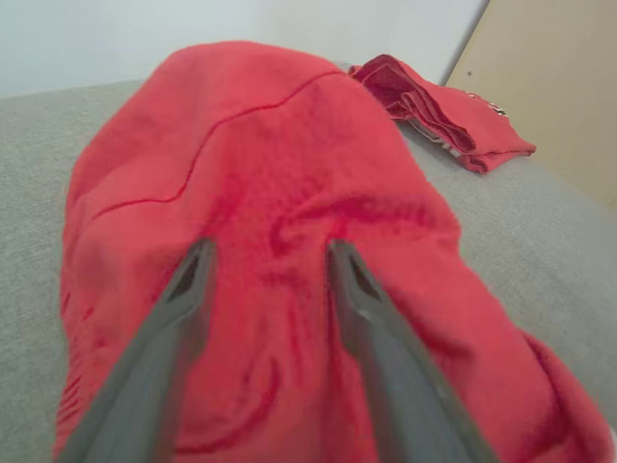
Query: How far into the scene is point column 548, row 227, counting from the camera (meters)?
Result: 0.351 m
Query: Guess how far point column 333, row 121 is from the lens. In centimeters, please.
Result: 11.6 cm
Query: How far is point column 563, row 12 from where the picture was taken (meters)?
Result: 0.875 m
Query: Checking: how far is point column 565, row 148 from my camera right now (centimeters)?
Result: 97.5 cm
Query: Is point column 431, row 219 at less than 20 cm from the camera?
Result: yes
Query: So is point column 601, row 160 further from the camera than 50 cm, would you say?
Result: yes
